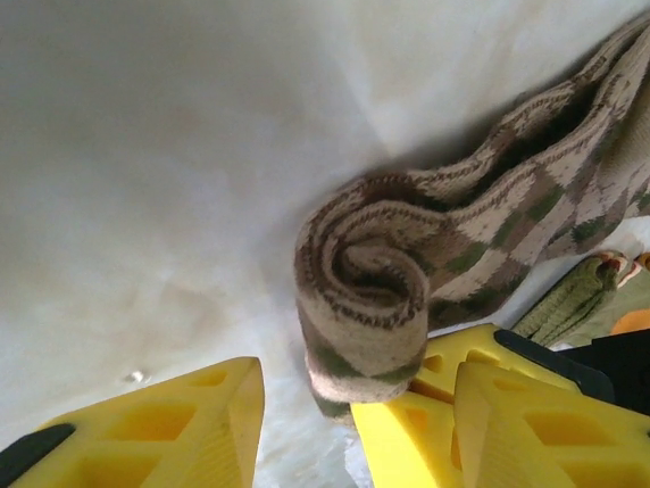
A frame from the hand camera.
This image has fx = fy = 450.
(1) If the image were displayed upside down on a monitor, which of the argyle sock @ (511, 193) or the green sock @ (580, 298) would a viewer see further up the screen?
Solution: The green sock
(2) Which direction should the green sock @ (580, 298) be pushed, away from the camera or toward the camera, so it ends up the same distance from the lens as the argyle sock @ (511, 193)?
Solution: Toward the camera
